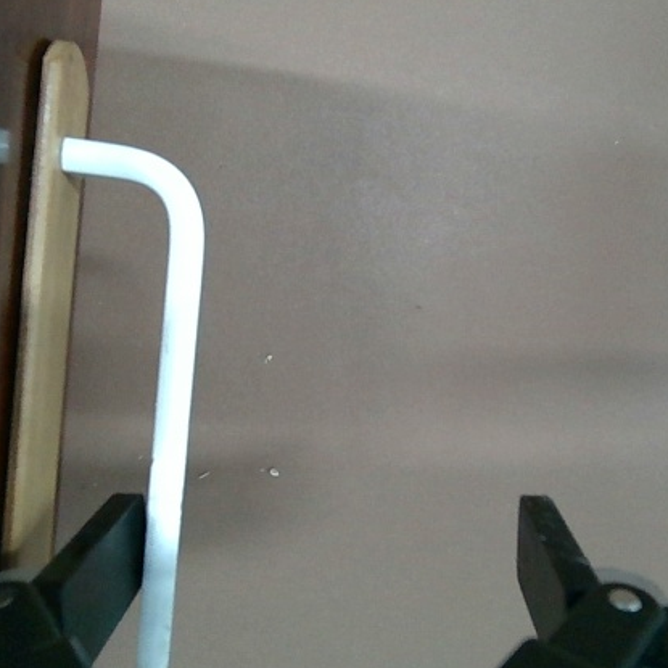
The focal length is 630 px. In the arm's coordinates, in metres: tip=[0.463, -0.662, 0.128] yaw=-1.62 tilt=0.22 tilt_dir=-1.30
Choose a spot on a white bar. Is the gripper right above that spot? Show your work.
White bar: at (95, 158)
Going straight down, the gripper lands at: (292, 419)
Offset right in the picture ≈ -0.053 m
Offset up in the picture ≈ 0.094 m
Picture right, in the arm's axes = (cos(yaw), sin(yaw)) = (cos(-1.62), sin(-1.62)) = (-0.049, -0.999)
Picture up, in the arm's axes = (-sin(yaw), cos(yaw)) = (0.999, -0.049)
Move = offset right × picture right + offset up × picture up = -0.053 × (-0.049, -0.999) + 0.094 × (0.999, -0.049) = (0.097, 0.048) m
Goal = tip + move = (0.463, -0.662) + (0.097, 0.048) = (0.560, -0.614) m
Length of the move = √(0.097² + 0.048²) = 0.108 m
Lined up (within 0.02 m)? 0.108 ≥ 0.02, so no
